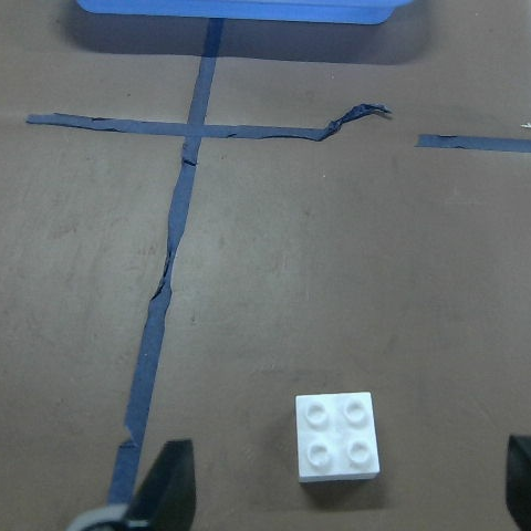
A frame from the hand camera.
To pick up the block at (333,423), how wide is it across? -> about 3.1 centimetres
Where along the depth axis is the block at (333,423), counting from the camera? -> about 20.9 centimetres
